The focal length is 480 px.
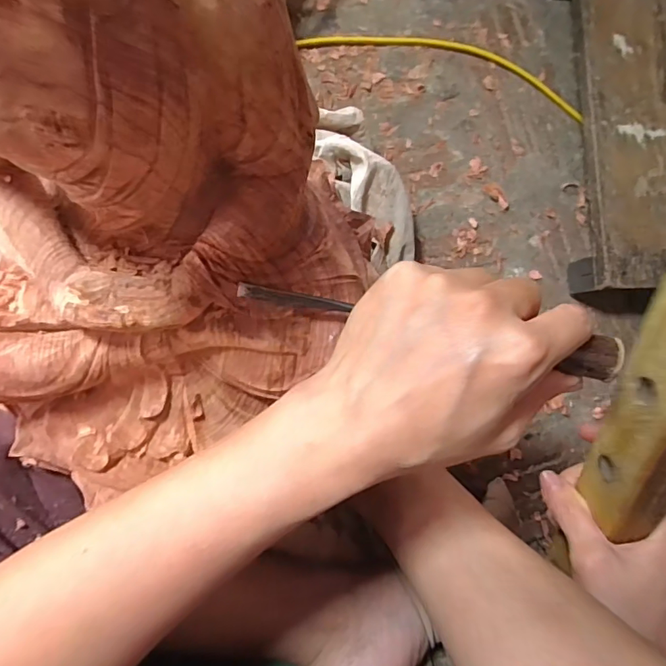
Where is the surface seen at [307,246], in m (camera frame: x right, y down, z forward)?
(-0.013, -0.043, 0.234)

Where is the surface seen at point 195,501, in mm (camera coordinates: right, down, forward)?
(-53, 64, 192)

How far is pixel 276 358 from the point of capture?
9.08 inches

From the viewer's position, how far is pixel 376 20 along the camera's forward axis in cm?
44.4

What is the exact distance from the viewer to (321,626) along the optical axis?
365mm

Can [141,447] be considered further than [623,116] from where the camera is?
No

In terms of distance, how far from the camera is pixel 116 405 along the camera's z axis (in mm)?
259

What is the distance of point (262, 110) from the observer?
0.179m

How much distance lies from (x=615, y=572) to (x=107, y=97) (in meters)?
0.312

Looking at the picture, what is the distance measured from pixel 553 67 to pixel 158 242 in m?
0.435

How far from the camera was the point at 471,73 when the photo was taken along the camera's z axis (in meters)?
0.451

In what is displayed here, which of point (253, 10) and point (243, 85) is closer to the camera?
point (253, 10)

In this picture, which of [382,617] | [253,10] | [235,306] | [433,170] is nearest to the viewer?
[253,10]

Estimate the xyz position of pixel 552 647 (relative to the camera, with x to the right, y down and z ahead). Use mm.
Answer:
(96, 137, 218)

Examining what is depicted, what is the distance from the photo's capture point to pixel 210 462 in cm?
19.8

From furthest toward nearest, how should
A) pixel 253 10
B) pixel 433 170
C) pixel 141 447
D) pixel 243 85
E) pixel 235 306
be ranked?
pixel 433 170 > pixel 141 447 > pixel 235 306 > pixel 243 85 > pixel 253 10

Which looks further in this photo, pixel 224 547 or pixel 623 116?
pixel 623 116

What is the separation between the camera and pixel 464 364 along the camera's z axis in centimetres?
17.6

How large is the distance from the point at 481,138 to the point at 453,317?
1.127 feet

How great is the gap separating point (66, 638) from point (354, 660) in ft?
0.775

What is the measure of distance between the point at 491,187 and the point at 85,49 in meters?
0.381

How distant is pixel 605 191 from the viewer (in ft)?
1.301

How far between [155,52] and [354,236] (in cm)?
16.3
